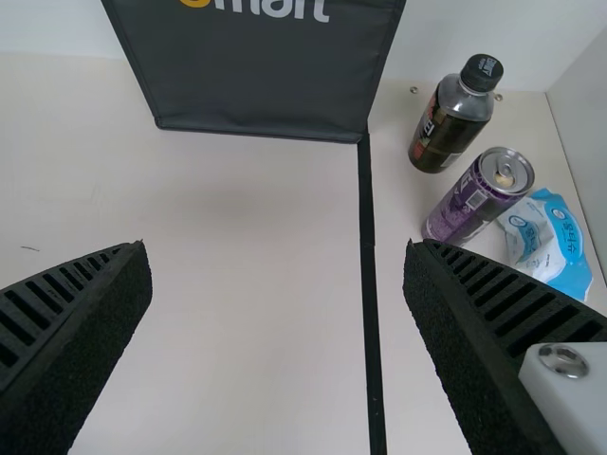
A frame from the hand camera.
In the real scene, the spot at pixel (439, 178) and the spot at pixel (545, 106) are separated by 26 centimeters, point to point.
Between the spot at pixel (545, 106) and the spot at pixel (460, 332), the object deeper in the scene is the spot at pixel (545, 106).
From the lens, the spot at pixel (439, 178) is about 53 centimeters away.
